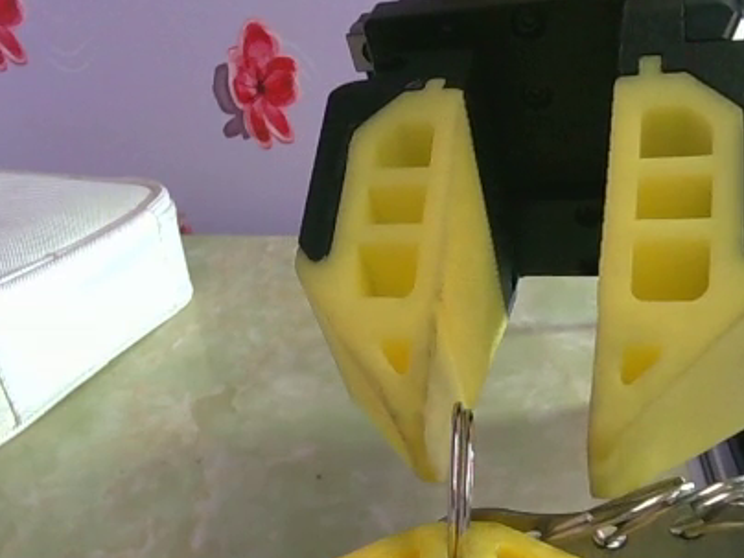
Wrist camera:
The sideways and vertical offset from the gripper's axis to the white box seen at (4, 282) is 10.4 inches to the left and 5.0 inches down.
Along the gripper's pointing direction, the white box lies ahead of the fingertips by 11.5 inches.
